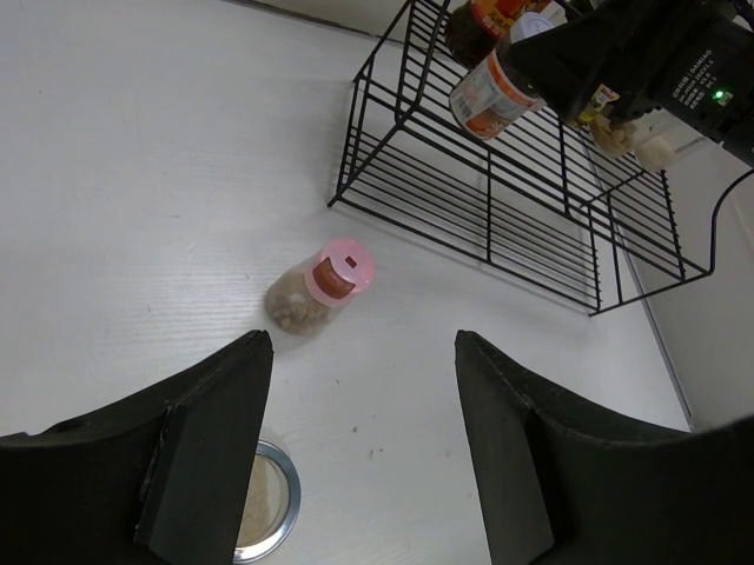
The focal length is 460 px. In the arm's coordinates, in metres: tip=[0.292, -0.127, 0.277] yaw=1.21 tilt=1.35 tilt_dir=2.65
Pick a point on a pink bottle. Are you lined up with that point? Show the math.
Pink bottle: pixel (312, 291)
Going straight down, the gripper lands at: (206, 433)
Gap right in the image ≈ 0.051 m
Gap up in the image ≈ 0.102 m
Image right, in the arm's axes = (cos(yaw), sin(yaw)) = (cos(1.21), sin(1.21)) = (0.353, 0.936)
Image up, in the arm's axes = (-sin(yaw), cos(yaw)) = (-0.936, 0.353)
Move = gap right * image right + gap up * image up = 0.051 * (0.353, 0.936) + 0.102 * (-0.936, 0.353) = (-0.077, 0.084) m
New position = tip + move = (0.292, -0.127) + (-0.077, 0.084) = (0.215, -0.043) m
Length of the move = sqrt((-0.077)^2 + 0.084^2) = 0.114 m
Lined up (within 0.02 m)? 0.114 >= 0.02, so no
